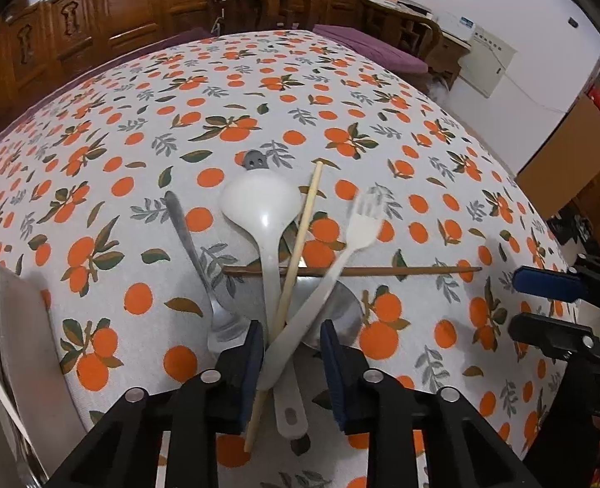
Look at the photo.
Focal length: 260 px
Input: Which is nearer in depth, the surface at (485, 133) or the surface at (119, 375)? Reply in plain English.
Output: Of the surface at (485, 133) and the surface at (119, 375), the lower depth value goes to the surface at (119, 375).
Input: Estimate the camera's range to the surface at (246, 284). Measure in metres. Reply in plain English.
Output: The camera's distance to the surface at (246, 284) comes out to 0.150 m.
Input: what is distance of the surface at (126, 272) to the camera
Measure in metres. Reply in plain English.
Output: The surface at (126, 272) appears at a camera distance of 0.140 m.
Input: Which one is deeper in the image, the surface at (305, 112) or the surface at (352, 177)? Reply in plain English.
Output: Between the surface at (352, 177) and the surface at (305, 112), the one lying at greater depth is the surface at (305, 112).
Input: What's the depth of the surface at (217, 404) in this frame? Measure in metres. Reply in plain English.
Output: The range from the camera to the surface at (217, 404) is 0.063 m.
